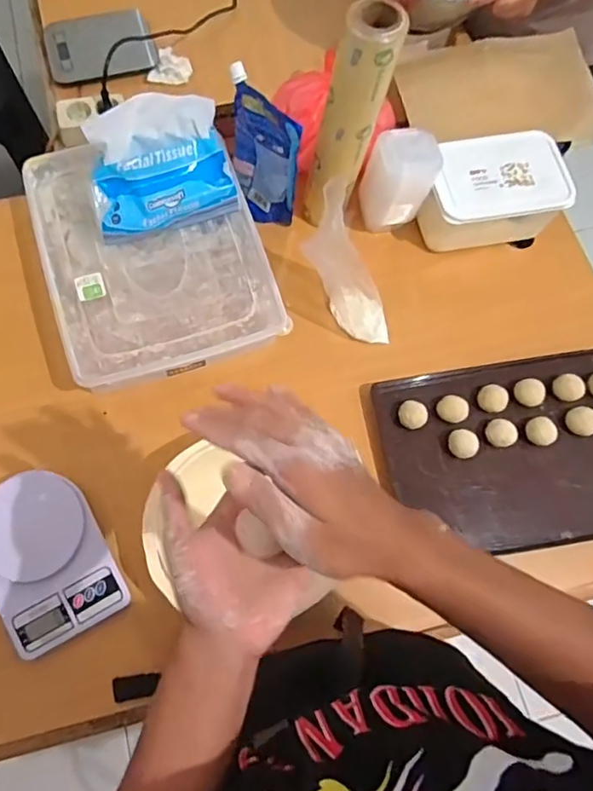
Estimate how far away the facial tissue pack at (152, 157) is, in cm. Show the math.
Endpoints: (92, 186), (226, 149)
True span ~ 18.1 cm
Span in pixels = sqrt((226 - 92)**2 + (186 - 149)**2) = 139 px
Focal length ~ 560 px
Depth = focal length * true span / span in pixels = 560 * 18.1 / 139 = 72.9 cm
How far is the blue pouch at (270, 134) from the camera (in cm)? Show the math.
Endpoints: (244, 68), (249, 209)
True span ~ 19.0 cm
Span in pixels = sqrt((249 - 244)**2 + (209 - 68)**2) = 141 px
Depth = focal length * true span / span in pixels = 560 * 19.0 / 141 = 75.5 cm
